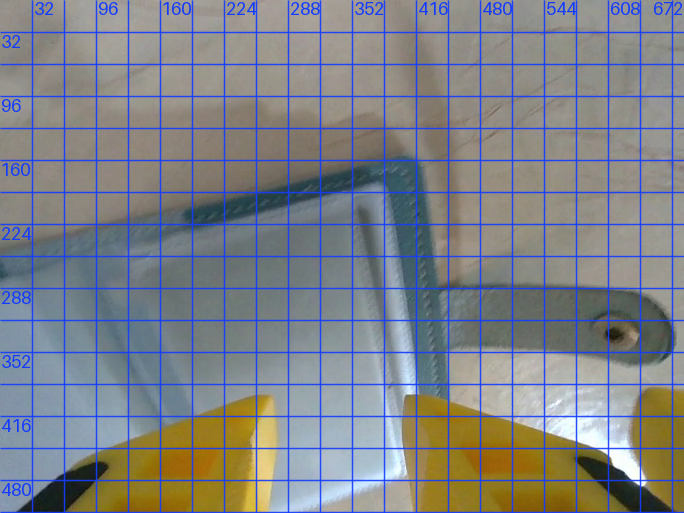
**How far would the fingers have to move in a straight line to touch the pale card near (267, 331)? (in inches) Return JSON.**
{"result_in": 1.1}

